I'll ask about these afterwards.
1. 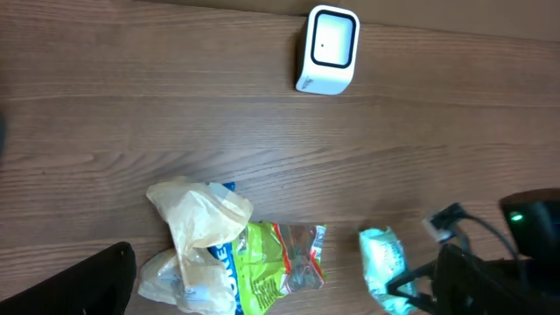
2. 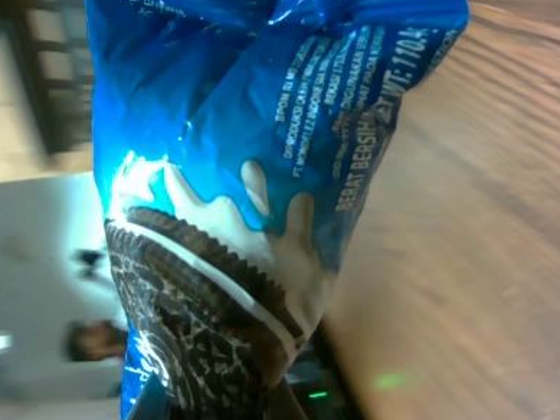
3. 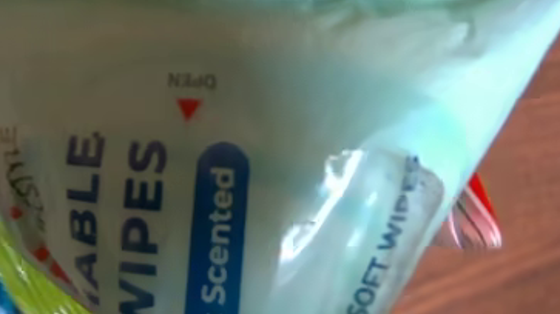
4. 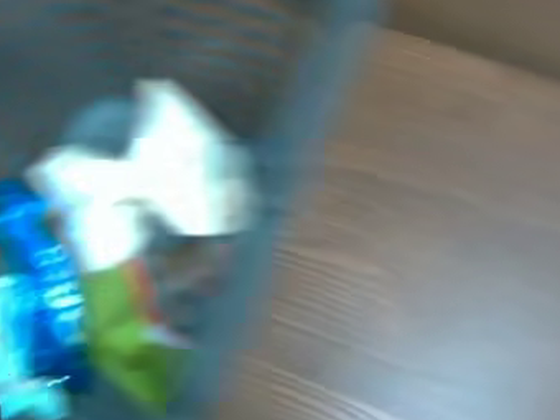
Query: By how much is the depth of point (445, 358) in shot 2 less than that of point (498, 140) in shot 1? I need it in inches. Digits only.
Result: 12.2
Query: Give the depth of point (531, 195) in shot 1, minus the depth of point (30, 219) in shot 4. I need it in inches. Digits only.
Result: -6.6
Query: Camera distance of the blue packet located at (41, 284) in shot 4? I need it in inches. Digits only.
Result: 17.4
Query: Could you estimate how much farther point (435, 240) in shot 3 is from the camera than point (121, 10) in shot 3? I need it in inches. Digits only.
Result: 4.7
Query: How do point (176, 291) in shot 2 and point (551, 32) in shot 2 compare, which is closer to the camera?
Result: point (176, 291) in shot 2
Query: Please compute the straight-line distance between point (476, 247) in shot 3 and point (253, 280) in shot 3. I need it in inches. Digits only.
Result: 7.4
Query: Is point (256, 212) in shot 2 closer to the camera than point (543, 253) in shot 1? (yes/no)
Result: yes
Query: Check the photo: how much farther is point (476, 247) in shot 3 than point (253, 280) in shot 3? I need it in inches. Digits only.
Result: 6.5
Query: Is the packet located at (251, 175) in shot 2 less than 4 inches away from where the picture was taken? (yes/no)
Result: yes
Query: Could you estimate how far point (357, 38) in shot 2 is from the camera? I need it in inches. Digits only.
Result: 3.0
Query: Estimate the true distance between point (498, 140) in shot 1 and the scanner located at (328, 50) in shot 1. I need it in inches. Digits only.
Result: 17.9
